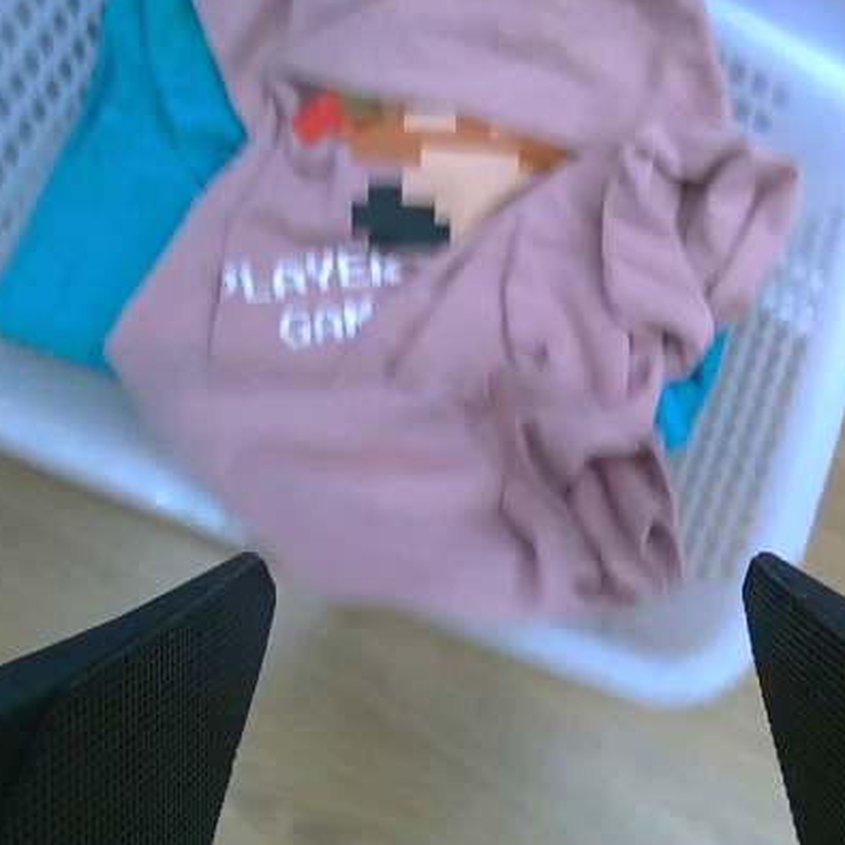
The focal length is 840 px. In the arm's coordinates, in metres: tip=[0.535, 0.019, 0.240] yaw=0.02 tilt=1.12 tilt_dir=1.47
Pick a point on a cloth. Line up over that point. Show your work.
Cloth: pixel (155, 131)
Spot straight below the gripper: (429, 610)
Error right in the image ≈ -0.111 m
Error up in the image ≈ 0.204 m
Image right, in the arm's axes = (cos(yaw), sin(yaw)) = (cos(0.02), sin(0.02)) = (1.000, 0.020)
Image up, in the arm's axes = (-sin(yaw), cos(yaw)) = (-0.020, 1.000)
Move = error right × image right + error up × image up = -0.111 × (1.000, 0.020) + 0.204 × (-0.020, 1.000) = (-0.115, 0.202) m
Goal = tip + move = (0.535, 0.019) + (-0.115, 0.202) = (0.420, 0.221) m
Length of the move = √((-0.115)² + 0.202²) = 0.232 m
Lined up already (within 0.02 m)? 0.232 ≥ 0.02, so no
